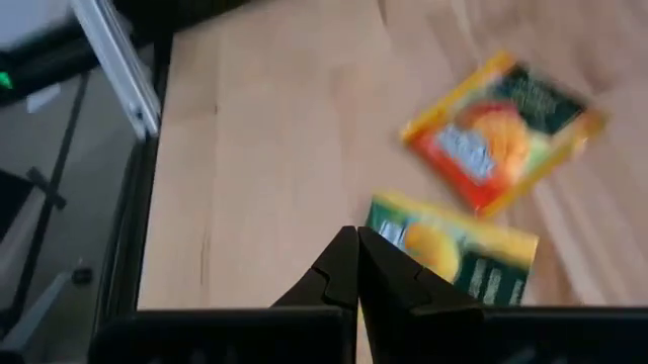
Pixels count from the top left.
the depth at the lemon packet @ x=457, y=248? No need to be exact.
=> about 15 centimeters
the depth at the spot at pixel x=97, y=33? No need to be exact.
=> about 25 centimeters
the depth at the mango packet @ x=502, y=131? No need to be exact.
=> about 17 centimeters
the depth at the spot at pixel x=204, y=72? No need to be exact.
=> about 27 centimeters
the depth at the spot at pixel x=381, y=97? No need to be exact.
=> about 21 centimeters
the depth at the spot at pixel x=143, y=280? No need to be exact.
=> about 21 centimeters
